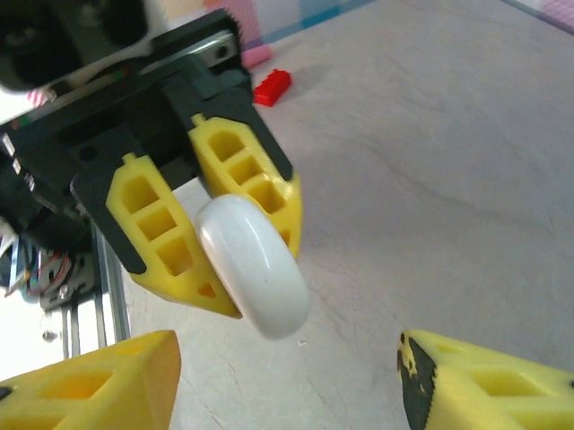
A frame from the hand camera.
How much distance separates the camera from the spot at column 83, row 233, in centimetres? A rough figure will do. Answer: In this image, the depth of the spot at column 83, row 233 is roughly 45 centimetres.
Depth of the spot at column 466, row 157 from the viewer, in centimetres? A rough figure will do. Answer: Seen from the camera, the spot at column 466, row 157 lies at a depth of 42 centimetres.
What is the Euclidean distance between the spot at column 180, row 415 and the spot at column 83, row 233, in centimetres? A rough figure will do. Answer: The straight-line distance between the spot at column 180, row 415 and the spot at column 83, row 233 is 26 centimetres.
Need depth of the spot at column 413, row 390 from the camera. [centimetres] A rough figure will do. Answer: Measured from the camera, the spot at column 413, row 390 is 8 centimetres away.
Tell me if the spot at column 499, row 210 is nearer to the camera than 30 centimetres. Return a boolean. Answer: False
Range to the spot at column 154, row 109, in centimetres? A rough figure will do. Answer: Looking through the camera, the spot at column 154, row 109 is about 13 centimetres away.
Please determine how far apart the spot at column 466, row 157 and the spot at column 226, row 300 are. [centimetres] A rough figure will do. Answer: A straight line from the spot at column 466, row 157 to the spot at column 226, row 300 would be 40 centimetres long.
